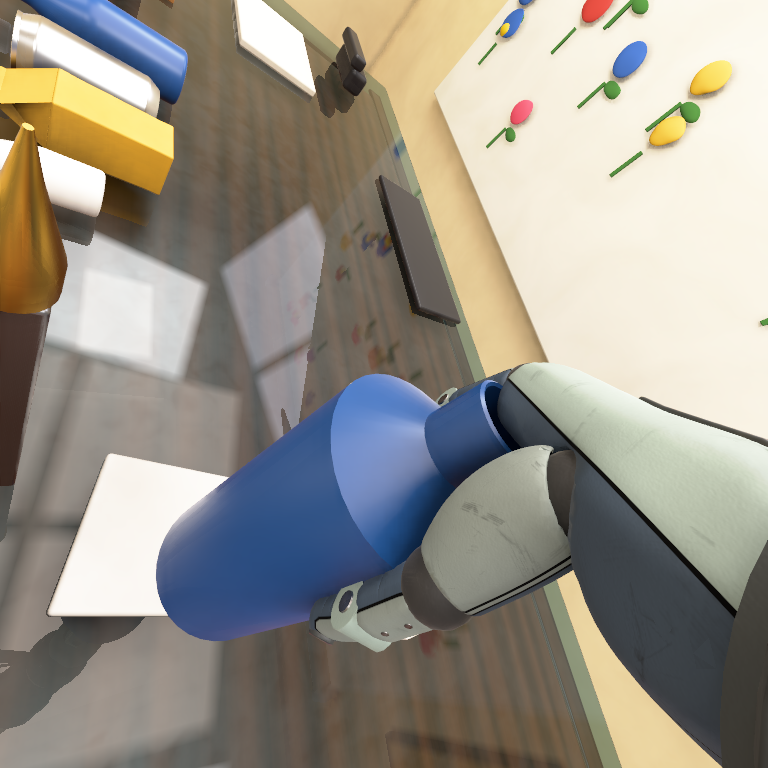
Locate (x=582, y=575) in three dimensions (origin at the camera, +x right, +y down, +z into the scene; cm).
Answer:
(3.3, 3.2, 6.5)

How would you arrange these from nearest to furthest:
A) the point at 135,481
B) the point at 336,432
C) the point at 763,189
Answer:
the point at 336,432 < the point at 135,481 < the point at 763,189

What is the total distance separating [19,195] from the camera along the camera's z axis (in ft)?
0.321

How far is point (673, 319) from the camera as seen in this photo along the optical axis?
4.080 feet

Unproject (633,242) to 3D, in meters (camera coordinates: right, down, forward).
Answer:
(0.864, -0.490, 1.355)

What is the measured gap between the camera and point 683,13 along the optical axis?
4.355 ft

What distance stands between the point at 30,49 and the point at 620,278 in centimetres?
153.7

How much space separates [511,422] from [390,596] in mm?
52

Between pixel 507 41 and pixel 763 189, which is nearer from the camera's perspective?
pixel 763 189

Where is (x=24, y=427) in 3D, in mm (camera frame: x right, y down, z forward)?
(-181, 22, 197)

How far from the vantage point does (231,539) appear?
135mm

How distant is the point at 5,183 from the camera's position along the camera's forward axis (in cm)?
9.6

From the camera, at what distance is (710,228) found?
120.2 centimetres

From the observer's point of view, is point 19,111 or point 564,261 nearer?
point 19,111

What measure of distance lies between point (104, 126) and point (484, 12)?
99.22 inches

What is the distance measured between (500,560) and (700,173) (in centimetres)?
167.4

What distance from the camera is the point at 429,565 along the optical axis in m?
0.086

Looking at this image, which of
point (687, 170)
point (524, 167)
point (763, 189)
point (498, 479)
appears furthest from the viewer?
point (524, 167)

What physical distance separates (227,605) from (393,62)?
3.303 metres

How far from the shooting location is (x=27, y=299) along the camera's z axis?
0.120m

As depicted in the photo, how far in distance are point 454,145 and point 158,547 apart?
234.8cm

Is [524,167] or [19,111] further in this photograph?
[524,167]

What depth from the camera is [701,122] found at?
4.108 ft
